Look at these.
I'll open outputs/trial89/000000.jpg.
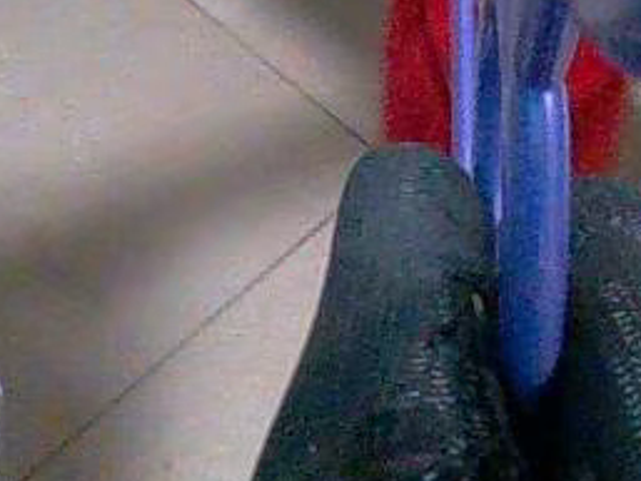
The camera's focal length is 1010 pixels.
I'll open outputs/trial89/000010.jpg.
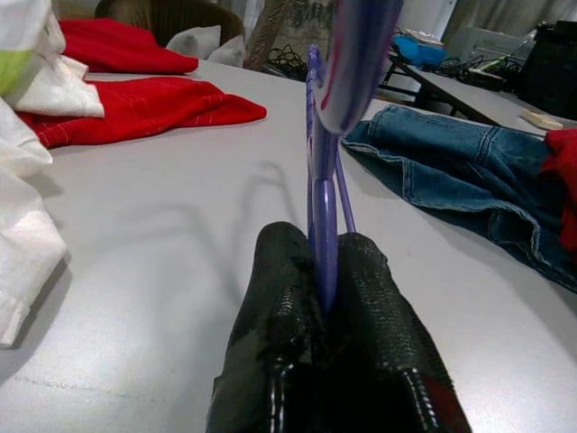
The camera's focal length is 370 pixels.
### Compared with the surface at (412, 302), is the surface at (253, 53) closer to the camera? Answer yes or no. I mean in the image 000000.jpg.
no

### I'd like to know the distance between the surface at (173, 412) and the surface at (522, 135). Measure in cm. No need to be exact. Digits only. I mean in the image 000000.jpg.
93

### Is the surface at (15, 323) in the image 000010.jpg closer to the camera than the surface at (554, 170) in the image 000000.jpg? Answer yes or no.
no

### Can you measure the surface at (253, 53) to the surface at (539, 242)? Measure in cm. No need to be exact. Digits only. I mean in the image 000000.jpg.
115

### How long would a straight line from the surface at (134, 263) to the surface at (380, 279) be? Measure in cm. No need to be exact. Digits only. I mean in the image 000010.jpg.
16

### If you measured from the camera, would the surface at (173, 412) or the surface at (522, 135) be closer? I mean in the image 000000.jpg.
surface at (522, 135)

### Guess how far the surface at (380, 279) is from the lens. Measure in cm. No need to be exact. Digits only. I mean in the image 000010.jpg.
7

